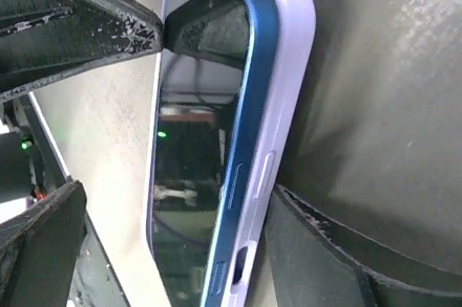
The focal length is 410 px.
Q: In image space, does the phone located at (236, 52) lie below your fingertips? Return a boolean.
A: False
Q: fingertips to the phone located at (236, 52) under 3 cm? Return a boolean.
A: False
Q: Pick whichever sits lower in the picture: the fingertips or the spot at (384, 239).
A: The spot at (384, 239)
